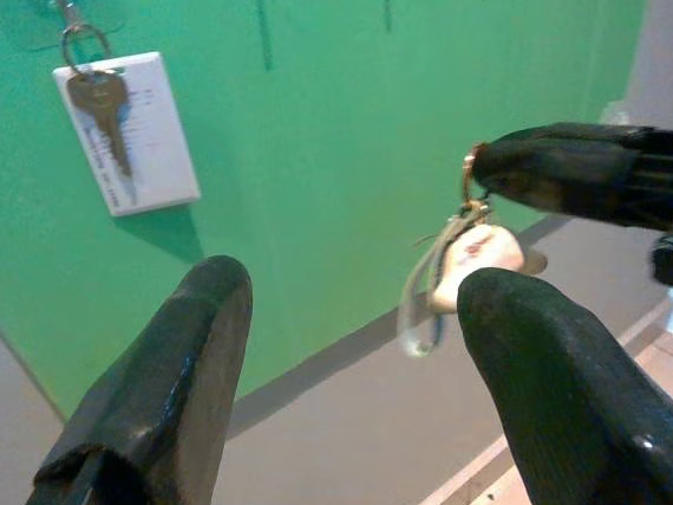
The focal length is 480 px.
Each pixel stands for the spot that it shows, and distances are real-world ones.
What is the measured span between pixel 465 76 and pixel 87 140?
0.917 ft

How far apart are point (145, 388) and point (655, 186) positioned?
15.6 cm

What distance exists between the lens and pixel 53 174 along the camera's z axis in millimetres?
238

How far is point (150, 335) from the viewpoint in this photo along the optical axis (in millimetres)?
70

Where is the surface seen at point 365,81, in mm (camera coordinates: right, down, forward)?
(19, -116, 324)

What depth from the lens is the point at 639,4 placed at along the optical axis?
0.47m

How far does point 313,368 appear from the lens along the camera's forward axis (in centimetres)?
44.8

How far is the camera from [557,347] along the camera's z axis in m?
0.07

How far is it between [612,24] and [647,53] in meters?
0.11

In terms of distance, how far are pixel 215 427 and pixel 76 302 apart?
0.24 meters

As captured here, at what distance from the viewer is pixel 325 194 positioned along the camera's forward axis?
1.132 feet

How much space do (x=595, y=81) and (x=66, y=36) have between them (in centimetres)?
47.6

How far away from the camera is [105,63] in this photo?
0.721 ft

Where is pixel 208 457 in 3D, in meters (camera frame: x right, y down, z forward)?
(-0.020, 0.031, 0.073)

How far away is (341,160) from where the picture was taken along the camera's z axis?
341 millimetres

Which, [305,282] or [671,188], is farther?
[305,282]

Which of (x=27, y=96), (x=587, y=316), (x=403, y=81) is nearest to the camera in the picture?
(x=587, y=316)

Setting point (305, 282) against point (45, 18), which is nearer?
point (45, 18)

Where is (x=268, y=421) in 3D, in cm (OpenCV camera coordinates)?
(-6.3, 15.5, 44.6)

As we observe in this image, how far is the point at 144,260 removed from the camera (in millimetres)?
285

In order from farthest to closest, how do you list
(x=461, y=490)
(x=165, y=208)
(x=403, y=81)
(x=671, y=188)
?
(x=461, y=490) → (x=403, y=81) → (x=165, y=208) → (x=671, y=188)

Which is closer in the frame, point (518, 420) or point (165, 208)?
point (518, 420)

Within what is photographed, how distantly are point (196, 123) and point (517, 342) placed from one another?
23.3 centimetres
